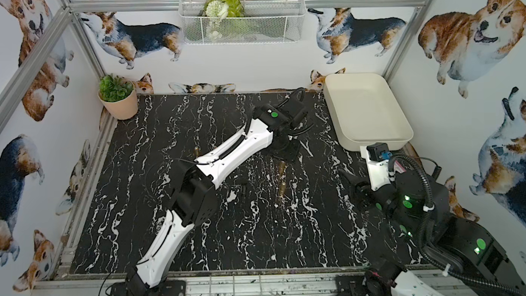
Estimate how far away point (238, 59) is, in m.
1.147
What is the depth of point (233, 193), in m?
0.946
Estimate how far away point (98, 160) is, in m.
1.055
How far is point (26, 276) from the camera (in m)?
0.748
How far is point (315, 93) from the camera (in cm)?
124.9
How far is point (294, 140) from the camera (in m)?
0.798
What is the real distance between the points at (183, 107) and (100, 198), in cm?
46.5
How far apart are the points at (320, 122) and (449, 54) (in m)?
0.468
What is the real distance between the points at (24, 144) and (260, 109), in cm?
62.0
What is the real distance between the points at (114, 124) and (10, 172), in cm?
47.3
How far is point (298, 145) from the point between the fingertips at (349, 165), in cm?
15.9
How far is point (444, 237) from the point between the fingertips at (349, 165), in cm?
23.6
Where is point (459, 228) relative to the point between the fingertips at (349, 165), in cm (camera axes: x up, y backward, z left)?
-6.7, 20.7, -9.5
